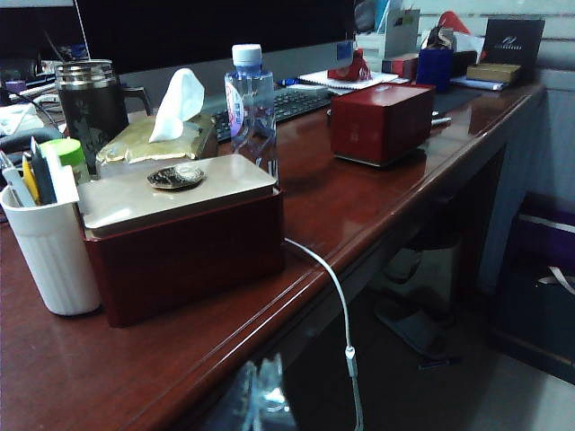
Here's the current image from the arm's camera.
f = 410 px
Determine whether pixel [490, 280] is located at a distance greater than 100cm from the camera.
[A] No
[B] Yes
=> B
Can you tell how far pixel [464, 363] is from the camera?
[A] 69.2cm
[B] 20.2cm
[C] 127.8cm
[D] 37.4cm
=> C
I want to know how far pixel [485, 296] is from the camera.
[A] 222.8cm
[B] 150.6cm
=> B
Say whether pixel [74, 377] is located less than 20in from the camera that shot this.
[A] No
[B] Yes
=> B
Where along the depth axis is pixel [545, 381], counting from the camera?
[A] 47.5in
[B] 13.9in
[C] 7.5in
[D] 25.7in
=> A
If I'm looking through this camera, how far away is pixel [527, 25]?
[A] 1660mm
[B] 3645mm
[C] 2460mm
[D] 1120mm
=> D
